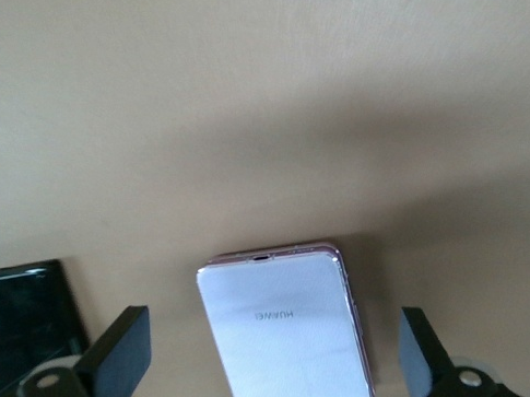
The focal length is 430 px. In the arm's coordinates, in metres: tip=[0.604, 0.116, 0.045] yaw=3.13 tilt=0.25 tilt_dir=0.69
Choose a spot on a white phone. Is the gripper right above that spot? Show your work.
White phone: at (280, 305)
Where the gripper would land: (294, 269)
Gap right in the picture ≈ -0.008 m
Gap up in the picture ≈ -0.020 m
Picture right, in the arm's axes = (cos(yaw), sin(yaw)) = (cos(3.13), sin(3.13)) = (-1.000, 0.012)
Picture up, in the arm's axes = (-sin(yaw), cos(yaw)) = (-0.012, -1.000)
Move = gap right * picture right + gap up * picture up = -0.008 * (-1.000, 0.012) + (-0.020) * (-0.012, -1.000) = (0.008, 0.020) m
Goal = tip + move = (0.604, 0.116) + (0.008, 0.020) = (0.612, 0.136) m
Length of the move = sqrt(0.008^2 + 0.020^2) = 0.022 m
Lined up (within 0.02 m)? 0.022 >= 0.02, so no
